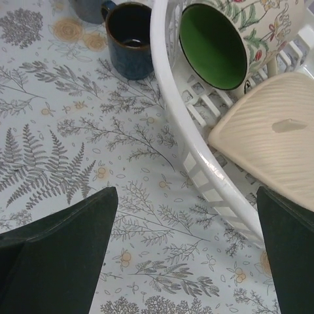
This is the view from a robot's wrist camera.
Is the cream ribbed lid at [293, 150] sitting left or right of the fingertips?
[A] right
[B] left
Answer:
[A] right
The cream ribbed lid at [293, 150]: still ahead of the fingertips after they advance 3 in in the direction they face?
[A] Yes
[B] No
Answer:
[A] Yes
